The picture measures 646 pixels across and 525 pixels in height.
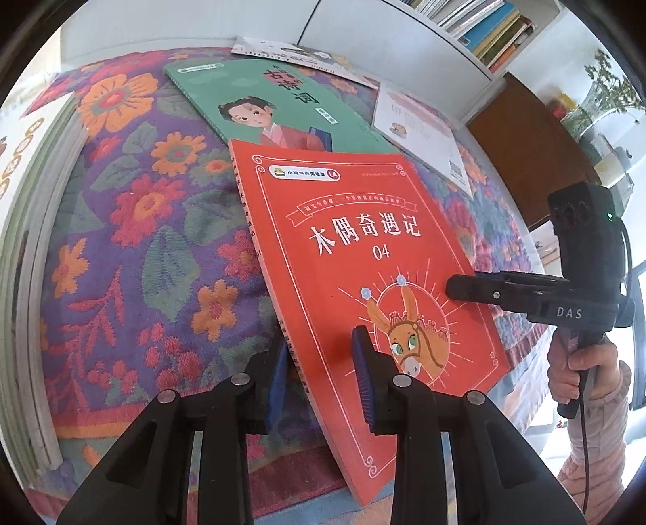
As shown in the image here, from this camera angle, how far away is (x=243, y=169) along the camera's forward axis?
0.136m

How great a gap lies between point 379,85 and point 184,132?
1.144 feet

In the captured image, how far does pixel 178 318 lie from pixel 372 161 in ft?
0.616

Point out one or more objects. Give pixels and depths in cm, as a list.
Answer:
- green book (283, 104): 19.5 cm
- flowered cloth (133, 225): 10.6 cm
- red book (363, 258): 15.1 cm

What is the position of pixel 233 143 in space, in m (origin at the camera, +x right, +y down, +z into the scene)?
(-0.057, -0.082, 0.142)

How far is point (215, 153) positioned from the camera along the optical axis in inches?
5.74

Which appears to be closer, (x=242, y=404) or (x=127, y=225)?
(x=242, y=404)

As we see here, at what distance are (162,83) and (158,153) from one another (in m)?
0.117

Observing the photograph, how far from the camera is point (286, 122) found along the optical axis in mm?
185

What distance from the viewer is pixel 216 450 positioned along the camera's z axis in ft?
0.153

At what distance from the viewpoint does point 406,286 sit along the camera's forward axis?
6.13 inches

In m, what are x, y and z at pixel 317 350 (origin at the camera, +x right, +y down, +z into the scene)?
(-0.002, 0.040, 0.115)

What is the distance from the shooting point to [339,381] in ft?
0.372

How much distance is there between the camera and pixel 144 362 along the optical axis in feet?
0.281

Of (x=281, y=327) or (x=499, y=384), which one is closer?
(x=281, y=327)

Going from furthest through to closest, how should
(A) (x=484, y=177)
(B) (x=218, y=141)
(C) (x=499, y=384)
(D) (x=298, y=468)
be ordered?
(A) (x=484, y=177) > (C) (x=499, y=384) > (B) (x=218, y=141) > (D) (x=298, y=468)

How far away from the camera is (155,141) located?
0.424 ft

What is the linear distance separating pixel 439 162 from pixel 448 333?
226 mm
